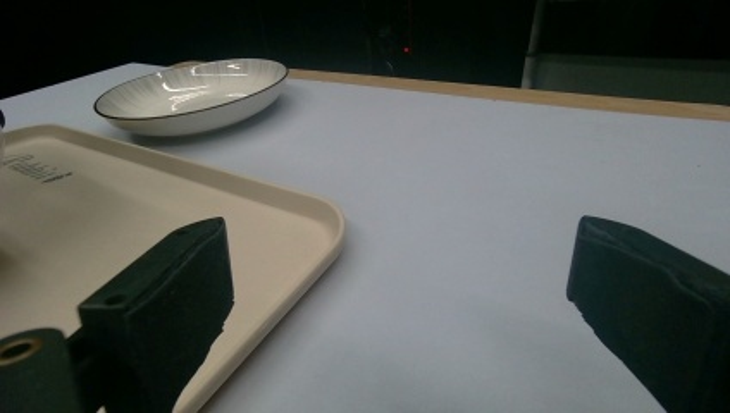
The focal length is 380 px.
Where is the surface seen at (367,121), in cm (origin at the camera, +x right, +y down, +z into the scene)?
(0.3, -7.6, 33.5)

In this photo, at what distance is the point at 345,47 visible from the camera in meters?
1.140

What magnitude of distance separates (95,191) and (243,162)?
0.338 ft

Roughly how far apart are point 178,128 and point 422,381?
0.903ft

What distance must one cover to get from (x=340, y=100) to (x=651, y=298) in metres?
0.349

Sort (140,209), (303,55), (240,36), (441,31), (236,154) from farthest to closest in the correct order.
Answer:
1. (441,31)
2. (303,55)
3. (240,36)
4. (236,154)
5. (140,209)

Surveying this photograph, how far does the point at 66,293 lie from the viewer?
183 mm

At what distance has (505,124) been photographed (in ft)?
1.016

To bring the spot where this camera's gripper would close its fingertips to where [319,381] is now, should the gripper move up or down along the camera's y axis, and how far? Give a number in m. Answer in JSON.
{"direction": "down", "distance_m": 0.059}

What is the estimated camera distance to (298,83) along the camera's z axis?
0.442 metres

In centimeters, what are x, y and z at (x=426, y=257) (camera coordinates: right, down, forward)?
(3.1, 2.6, 18.9)

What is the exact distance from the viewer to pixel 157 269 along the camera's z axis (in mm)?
66

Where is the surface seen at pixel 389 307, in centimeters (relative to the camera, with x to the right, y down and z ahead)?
(1.1, 4.5, 16.5)

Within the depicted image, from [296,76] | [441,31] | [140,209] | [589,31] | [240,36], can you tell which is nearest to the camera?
[140,209]

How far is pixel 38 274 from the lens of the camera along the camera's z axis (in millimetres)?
196

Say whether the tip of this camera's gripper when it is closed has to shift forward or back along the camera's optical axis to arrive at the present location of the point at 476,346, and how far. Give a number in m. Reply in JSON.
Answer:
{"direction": "forward", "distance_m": 0.034}

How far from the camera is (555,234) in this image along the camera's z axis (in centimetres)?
19.5

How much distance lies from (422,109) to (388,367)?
0.260 m

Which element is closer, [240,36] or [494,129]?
[494,129]

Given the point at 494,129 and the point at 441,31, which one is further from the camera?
the point at 441,31

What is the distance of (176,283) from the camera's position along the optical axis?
0.217ft

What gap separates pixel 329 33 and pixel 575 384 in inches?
44.81

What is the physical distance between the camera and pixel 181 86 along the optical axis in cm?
42.6

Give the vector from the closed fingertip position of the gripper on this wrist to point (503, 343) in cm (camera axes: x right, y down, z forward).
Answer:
(4.6, 4.7, 3.4)

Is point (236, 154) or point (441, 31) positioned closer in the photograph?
point (236, 154)

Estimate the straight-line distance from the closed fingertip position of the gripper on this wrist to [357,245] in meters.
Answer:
0.090
